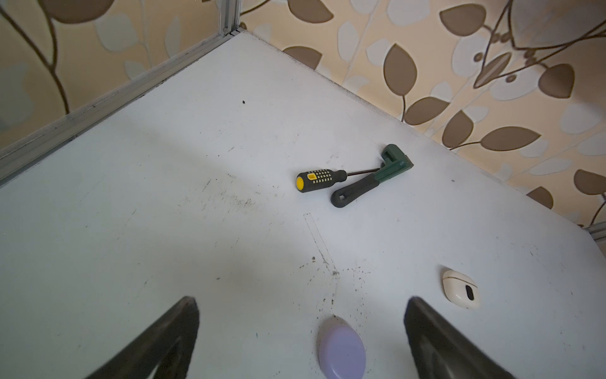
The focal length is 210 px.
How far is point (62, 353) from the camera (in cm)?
15.8
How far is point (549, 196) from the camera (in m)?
0.618
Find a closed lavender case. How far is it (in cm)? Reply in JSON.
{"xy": [342, 347], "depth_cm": 20.9}
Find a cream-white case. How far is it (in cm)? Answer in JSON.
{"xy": [459, 288], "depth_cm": 30.4}
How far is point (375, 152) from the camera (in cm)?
44.3
